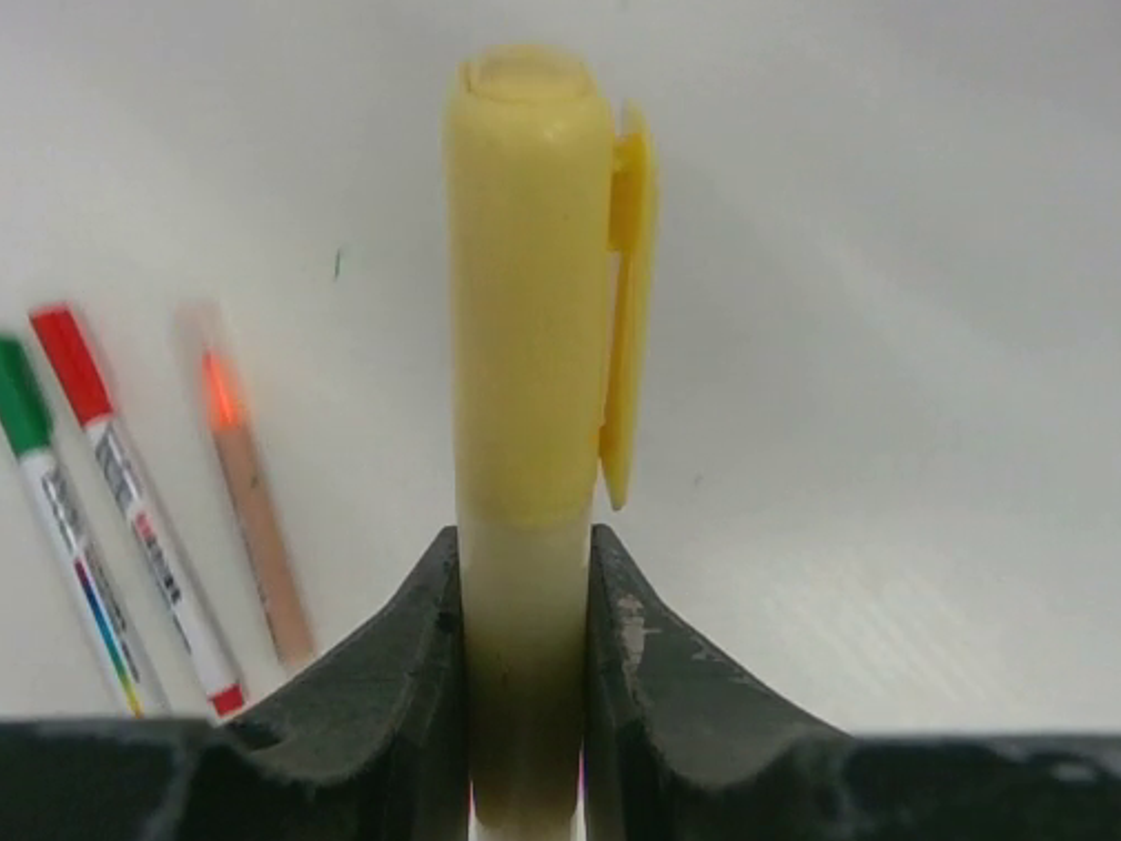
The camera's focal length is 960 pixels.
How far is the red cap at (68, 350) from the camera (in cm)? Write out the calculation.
Actual size ≈ 3.8 cm
Edges: (47, 307), (99, 415)
Size in pixels = √((99 − 47)² + (415 − 307)²) = 120 px
Depth = focal length × actual size ÷ size in pixels = 960 × 3.8 ÷ 120 = 30.4 cm
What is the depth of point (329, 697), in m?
0.082
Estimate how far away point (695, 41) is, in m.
0.326
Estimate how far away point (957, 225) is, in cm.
32.4
